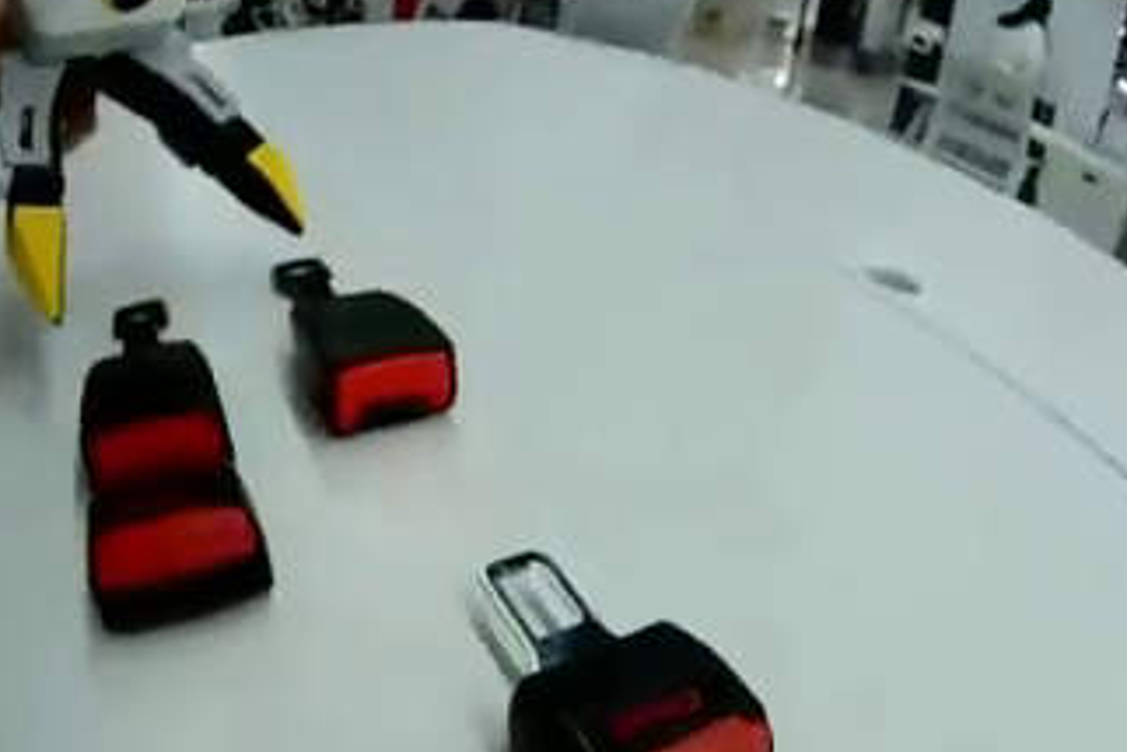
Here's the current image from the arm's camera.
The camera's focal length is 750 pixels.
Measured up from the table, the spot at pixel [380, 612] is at 0mm.
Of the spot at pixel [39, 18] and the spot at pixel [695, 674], the spot at pixel [39, 18] is higher.
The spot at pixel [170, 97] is 102mm above the table.
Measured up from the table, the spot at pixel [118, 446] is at 27mm.
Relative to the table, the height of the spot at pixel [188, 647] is 0mm.
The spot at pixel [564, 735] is 27mm above the table.
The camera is 163mm above the table.
